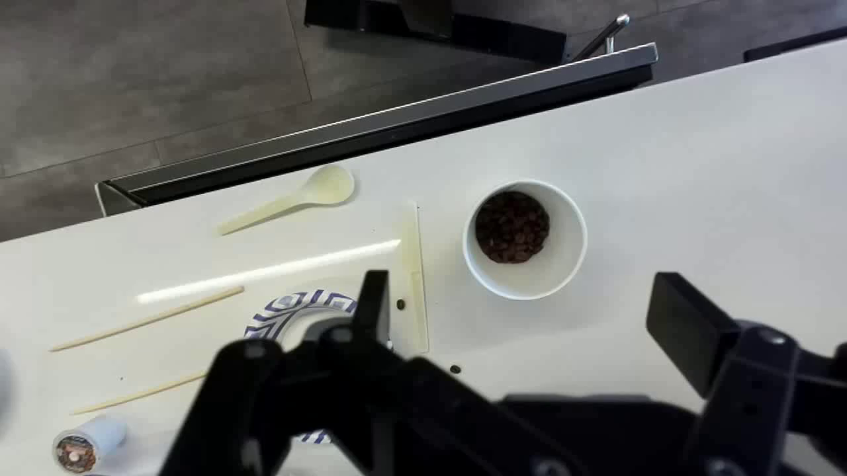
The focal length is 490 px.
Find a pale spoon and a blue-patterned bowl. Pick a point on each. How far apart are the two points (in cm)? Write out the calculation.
Pale spoon: pixel (311, 193), depth: about 47.2 cm
Blue-patterned bowl: pixel (290, 311), depth: about 45.3 cm
Gap across the image: about 11.3 cm
Depth gap = 47.2 - 45.3 = 1.9 cm
Distance = sqrt(gap across the image^2 + depth gap^2) = sqrt(11.3^2 + 1.9^2) = 11.5 cm
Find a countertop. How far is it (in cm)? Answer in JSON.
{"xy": [714, 172], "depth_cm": 44.5}
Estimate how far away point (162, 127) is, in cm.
138.4
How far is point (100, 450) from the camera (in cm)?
47.2
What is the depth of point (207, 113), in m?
1.36
